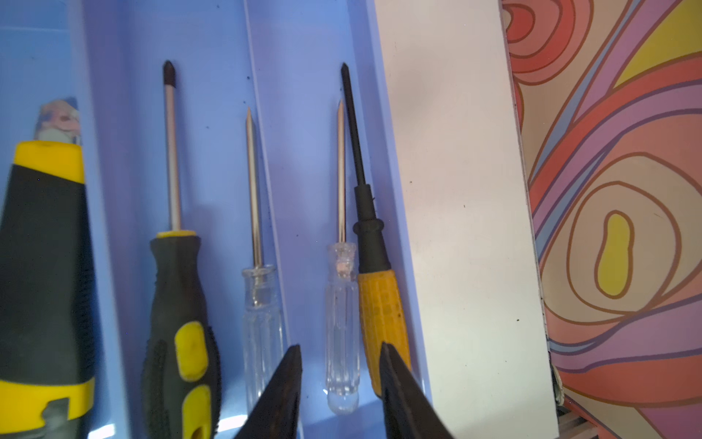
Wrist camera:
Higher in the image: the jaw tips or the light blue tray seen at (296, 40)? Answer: the light blue tray seen at (296, 40)
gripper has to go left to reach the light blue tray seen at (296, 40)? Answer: yes
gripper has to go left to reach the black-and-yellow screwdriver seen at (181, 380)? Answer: yes
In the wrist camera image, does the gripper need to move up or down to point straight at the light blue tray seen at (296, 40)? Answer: up
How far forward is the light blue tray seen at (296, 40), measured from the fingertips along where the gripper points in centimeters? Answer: 9.6 centimeters
